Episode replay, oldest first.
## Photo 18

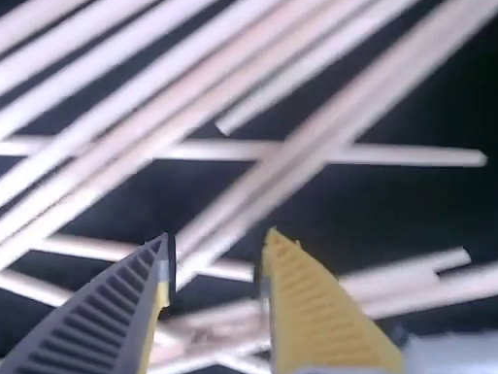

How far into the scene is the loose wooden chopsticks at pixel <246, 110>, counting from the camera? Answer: 0.132 m
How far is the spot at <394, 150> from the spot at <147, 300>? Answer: 0.089 m
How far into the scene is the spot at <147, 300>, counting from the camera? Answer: 0.104 m
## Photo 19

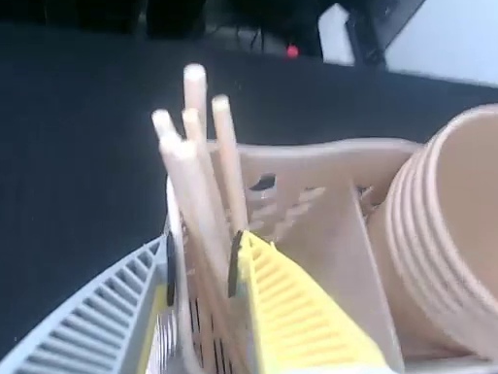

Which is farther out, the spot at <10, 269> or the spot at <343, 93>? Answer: The spot at <343, 93>
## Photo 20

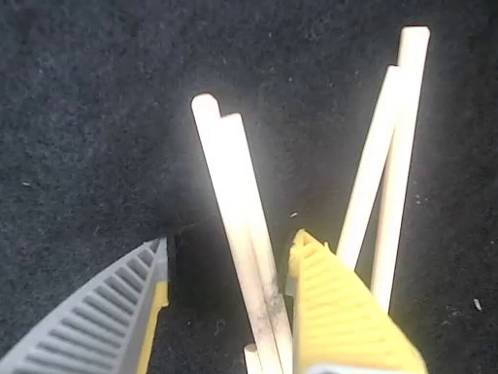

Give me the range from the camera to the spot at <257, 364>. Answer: 0.130 m
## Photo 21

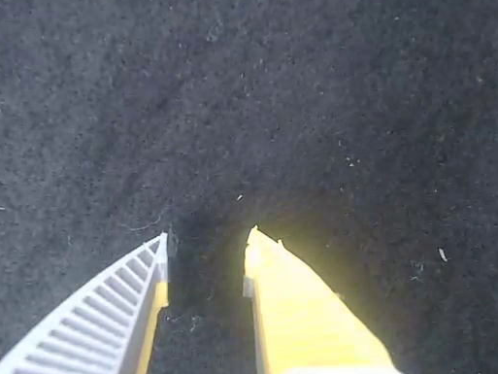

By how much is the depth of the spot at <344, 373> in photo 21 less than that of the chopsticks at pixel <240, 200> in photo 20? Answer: 0.031 m
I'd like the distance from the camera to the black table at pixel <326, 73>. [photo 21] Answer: 0.131 m
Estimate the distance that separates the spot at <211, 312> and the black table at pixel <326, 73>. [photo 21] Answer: 0.080 m
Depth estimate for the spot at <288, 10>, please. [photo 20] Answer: 0.102 m
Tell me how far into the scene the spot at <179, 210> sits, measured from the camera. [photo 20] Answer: 0.115 m
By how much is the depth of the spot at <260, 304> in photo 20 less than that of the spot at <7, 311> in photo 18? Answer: 0.038 m
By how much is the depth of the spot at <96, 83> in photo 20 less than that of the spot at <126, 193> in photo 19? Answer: 0.199 m
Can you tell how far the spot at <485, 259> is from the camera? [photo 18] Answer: 0.169 m
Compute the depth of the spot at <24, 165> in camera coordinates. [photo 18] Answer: 0.130 m
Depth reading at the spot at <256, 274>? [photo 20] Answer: 0.115 m
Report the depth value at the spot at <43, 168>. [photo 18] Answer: 0.129 m
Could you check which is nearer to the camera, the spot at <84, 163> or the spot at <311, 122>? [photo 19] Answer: The spot at <84, 163>
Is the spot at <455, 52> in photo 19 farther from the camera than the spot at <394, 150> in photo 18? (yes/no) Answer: Yes
